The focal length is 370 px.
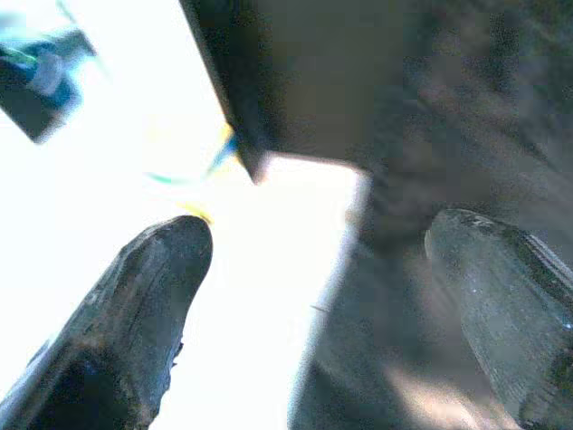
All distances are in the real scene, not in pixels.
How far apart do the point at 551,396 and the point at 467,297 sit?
0.090 ft

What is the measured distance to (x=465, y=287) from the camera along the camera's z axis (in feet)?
0.286

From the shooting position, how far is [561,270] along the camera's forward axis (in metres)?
0.065

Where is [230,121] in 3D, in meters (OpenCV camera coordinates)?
(-0.141, -0.234, 0.930)

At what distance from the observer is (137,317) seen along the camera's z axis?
65mm

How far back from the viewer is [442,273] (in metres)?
0.098

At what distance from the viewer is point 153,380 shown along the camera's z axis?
7.1cm

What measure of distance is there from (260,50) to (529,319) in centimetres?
88.2

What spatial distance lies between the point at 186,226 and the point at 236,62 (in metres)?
0.868

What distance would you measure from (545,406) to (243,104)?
941 millimetres

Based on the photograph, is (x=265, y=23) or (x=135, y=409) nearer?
(x=135, y=409)

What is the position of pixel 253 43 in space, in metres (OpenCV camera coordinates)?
(-0.076, -0.393, 0.841)

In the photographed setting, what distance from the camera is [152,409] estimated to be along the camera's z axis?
0.235ft

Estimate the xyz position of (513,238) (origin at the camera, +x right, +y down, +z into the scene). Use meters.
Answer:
(0.045, 0.005, 0.072)

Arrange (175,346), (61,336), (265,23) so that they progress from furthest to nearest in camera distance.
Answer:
(265,23)
(175,346)
(61,336)

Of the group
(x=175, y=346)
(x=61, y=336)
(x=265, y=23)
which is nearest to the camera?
(x=61, y=336)

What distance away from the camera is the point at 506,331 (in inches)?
2.84

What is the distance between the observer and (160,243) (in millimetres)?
78

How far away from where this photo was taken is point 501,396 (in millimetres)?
73

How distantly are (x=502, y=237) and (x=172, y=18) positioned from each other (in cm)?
92.1

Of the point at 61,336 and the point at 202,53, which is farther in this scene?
the point at 202,53

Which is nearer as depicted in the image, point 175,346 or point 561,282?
point 561,282

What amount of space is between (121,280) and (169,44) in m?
0.921
